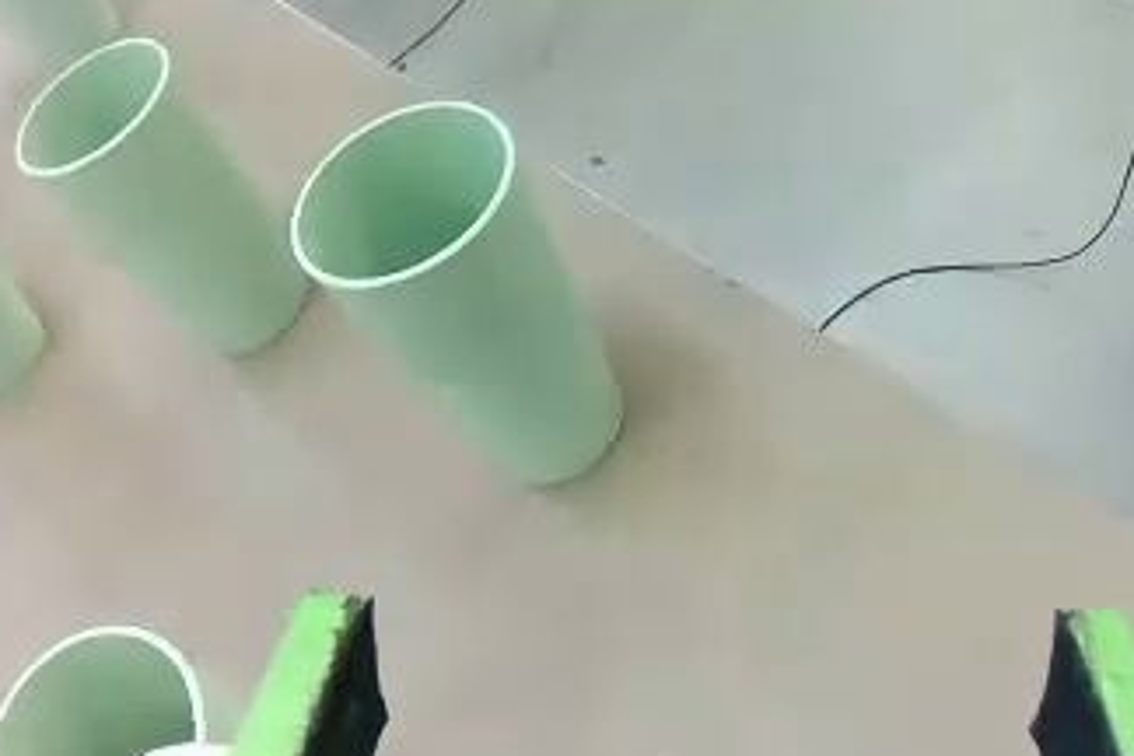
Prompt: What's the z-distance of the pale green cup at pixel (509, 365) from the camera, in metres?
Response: 0.478 m

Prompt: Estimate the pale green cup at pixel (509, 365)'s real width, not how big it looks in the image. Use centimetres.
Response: 7.3 cm

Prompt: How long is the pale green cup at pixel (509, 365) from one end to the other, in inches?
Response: 6.6 in

